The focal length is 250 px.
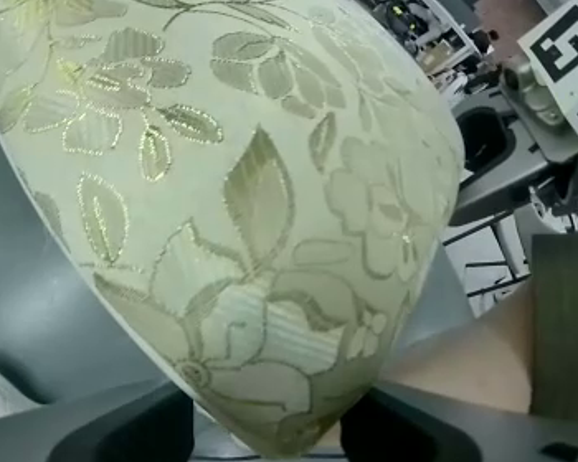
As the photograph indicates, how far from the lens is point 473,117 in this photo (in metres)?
0.21

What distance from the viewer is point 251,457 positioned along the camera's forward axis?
0.37 metres

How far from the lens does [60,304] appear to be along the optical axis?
314mm

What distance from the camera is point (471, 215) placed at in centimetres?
18.0

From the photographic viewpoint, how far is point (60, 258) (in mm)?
338

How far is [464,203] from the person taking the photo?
7.00 inches

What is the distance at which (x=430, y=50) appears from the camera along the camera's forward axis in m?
2.60
